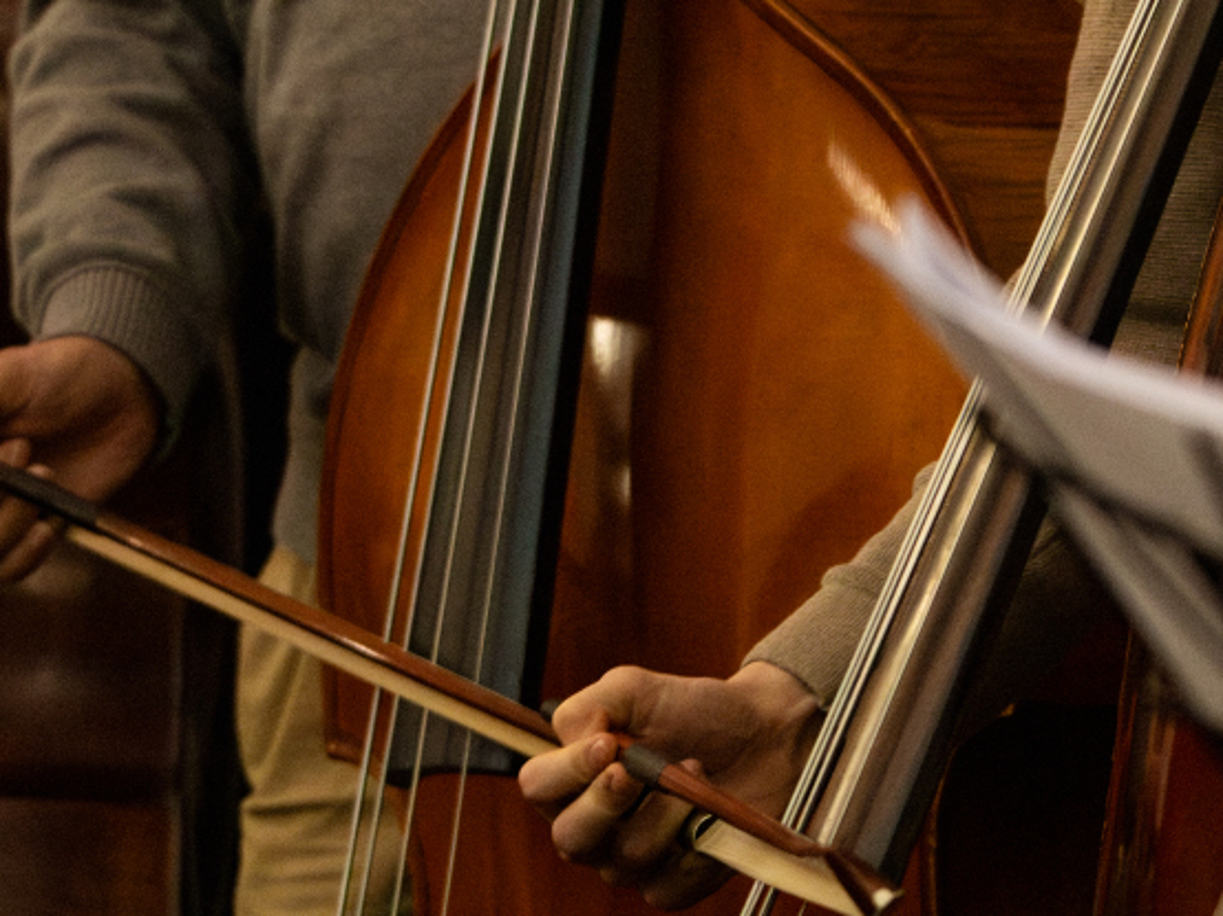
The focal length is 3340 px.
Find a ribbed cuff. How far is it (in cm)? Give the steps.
Position in the image: (131, 332)
Edges: (62, 279), (193, 378)
Apparent span = sqrt((193 - 62)**2 + (378 - 279)**2) = 164 px
Physical span ~ 9.4 cm
Distance from the camera = focal length * physical span / apparent span = 3340 * 9.4 / 164 = 191.4 cm
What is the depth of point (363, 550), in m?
1.736
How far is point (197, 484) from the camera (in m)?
2.263
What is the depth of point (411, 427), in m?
1.707
